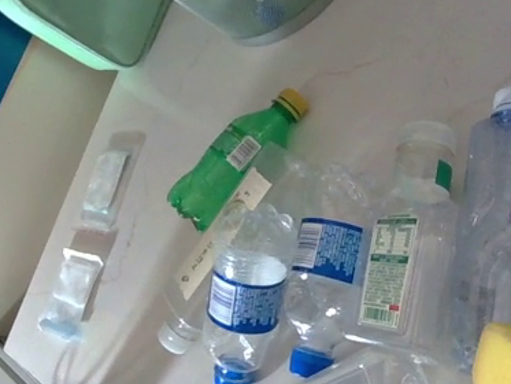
Question: the green bottle less than 200 millimetres from the end effector fingertips
(1) Yes
(2) No
Answer: (2) No

Question: Vertically, in the tool's frame, how far is it from the tool tip's line to the blue cap near x=304, y=364?
(1) 231 millimetres down
(2) 231 millimetres up
Answer: (1) 231 millimetres down

Question: how far do the fingers have to go forward to get to the yellow cap near x=289, y=99
(1) 842 millimetres
(2) 419 millimetres
(3) 1692 millimetres
Answer: (2) 419 millimetres

Question: how far left-right is the yellow cap near x=289, y=99 relative to the hand
(1) 69 millimetres left
(2) 69 millimetres right
Answer: (2) 69 millimetres right

Question: What's the horizontal offset of the blue cap near x=304, y=364 from the tool tip in this view?
(1) 62 millimetres right
(2) 62 millimetres left
Answer: (1) 62 millimetres right

